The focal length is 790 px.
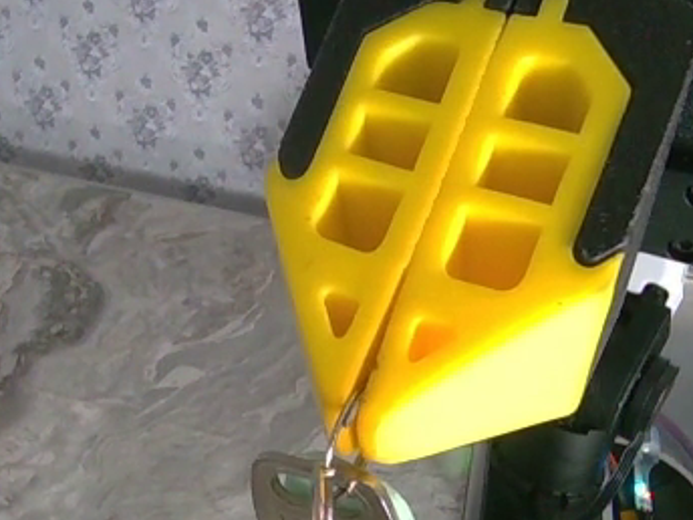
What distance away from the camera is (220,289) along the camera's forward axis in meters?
0.631

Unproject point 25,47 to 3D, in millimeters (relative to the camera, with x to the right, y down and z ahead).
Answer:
(-325, -215, 791)

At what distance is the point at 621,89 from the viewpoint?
0.106m

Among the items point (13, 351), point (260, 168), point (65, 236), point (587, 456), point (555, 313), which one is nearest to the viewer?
point (555, 313)

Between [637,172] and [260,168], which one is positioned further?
[260,168]

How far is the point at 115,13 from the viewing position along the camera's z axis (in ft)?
2.472

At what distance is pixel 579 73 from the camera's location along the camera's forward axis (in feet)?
0.356

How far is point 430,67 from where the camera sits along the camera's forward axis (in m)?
0.118

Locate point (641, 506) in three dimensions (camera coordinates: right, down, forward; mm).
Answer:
(184, 155, 496)

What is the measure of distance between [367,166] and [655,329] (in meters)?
0.323

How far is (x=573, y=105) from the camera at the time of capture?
111 millimetres

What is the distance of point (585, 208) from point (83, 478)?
0.418 meters

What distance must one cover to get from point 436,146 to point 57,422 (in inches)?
17.41

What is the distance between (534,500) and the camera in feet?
1.515

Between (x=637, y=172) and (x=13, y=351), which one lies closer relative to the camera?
(x=637, y=172)

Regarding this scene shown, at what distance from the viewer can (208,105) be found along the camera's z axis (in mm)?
780

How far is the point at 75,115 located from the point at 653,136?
0.797 meters

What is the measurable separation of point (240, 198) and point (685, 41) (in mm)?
736

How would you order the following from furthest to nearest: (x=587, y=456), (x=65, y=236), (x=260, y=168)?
(x=260, y=168) > (x=65, y=236) > (x=587, y=456)

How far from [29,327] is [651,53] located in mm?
535

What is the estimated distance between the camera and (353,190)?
112 mm

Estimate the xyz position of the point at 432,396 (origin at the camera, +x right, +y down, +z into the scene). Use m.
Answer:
(0.011, 0.017, 0.100)

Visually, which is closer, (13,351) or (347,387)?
(347,387)
